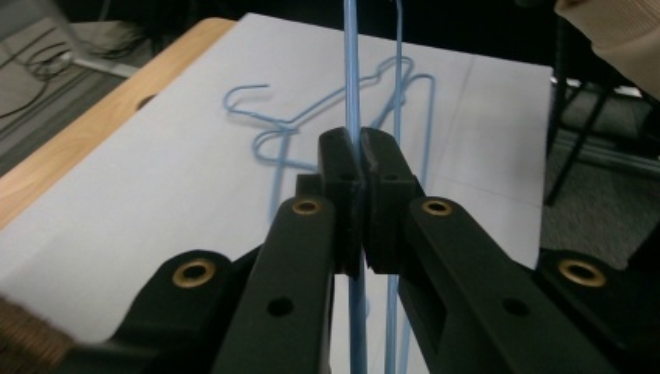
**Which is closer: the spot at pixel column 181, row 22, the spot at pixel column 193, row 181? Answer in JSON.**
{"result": "spot at pixel column 193, row 181"}

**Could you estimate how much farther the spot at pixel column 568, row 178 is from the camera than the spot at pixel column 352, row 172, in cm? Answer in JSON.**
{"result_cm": 108.2}

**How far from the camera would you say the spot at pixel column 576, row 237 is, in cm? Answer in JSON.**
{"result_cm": 103.7}

